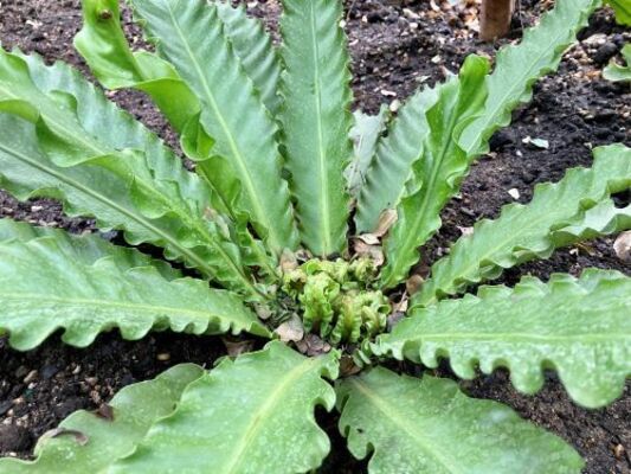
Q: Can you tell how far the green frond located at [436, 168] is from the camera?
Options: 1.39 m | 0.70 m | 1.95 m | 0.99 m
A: 1.39 m
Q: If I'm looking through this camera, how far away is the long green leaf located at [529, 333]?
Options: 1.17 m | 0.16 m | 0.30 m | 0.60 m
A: 1.17 m
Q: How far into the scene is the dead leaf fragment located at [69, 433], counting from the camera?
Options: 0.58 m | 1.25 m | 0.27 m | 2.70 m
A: 1.25 m
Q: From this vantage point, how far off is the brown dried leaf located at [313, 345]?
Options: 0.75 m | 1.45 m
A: 1.45 m
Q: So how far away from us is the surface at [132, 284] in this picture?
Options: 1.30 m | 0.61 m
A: 1.30 m
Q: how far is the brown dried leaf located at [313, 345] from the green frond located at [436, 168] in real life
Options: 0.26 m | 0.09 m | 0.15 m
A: 0.26 m
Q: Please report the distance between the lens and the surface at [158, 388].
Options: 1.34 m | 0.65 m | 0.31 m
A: 1.34 m
